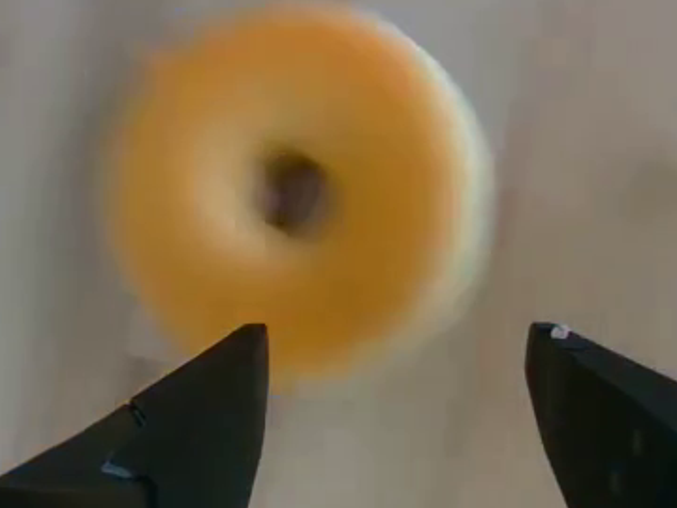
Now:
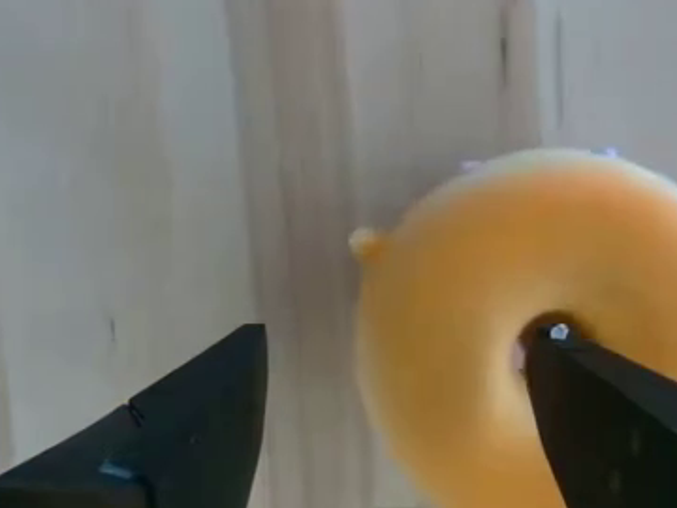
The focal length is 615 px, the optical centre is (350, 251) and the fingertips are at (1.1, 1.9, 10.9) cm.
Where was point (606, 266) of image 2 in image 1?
[339, 111]
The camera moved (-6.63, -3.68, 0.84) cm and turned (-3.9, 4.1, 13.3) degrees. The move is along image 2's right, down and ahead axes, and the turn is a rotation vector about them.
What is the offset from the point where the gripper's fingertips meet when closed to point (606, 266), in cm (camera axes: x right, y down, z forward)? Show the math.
Match in image 1: (339, 111)
Lens distortion: small
Corrected for the turn = (339, 111) rotated by (3.9, -4.1, -13.3) degrees = (257, 77)
Parallax in x = 257 - 606 = -349 px
Pixels from centre = 257 - 350 = -93 px
Depth = (focal length * move right - pixels from centre * move ahead) / parallax = (615 * (-6.63) - (-93) * 0.84) / (-349) = (-4077.45 - (-78.12)) / (-349) = -3999.33 / (-349) = 11.5 cm
Right of the camera = (x - centre x) * depth / focal length = (606 - 350) * 11.5 / 615 = 4.8 cm
Down from the camera = (y - centre y) * depth / focal length = (266 - 251) * 11.5 / 615 = 0.3 cm
Offset = (right, down, depth) - fingertips = (4.8, 0.3, 11.5) - (1.1, 1.9, 10.9) = (3.7, -1.6, 0.6) cm
Between the fingers? maybe
